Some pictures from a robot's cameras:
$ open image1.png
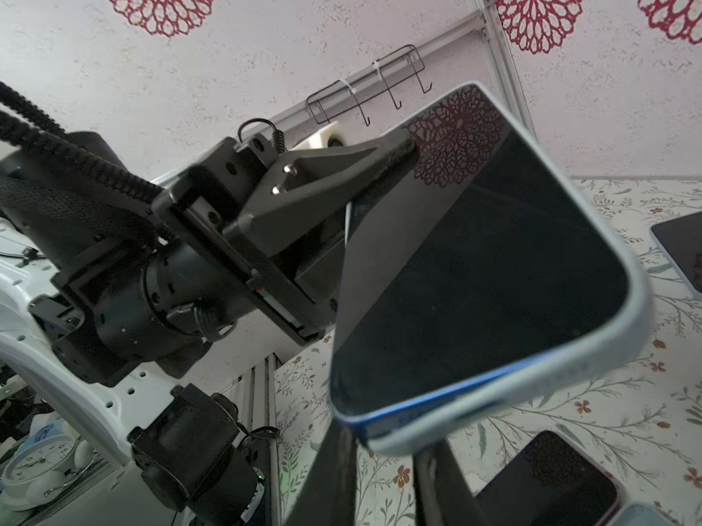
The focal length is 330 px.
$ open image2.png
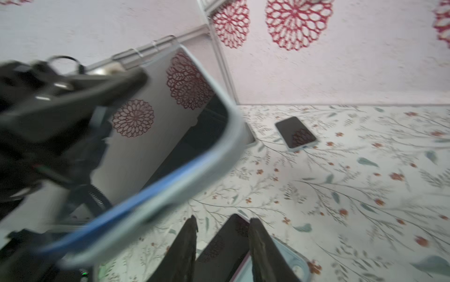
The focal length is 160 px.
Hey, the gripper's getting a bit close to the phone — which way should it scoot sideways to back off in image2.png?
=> left
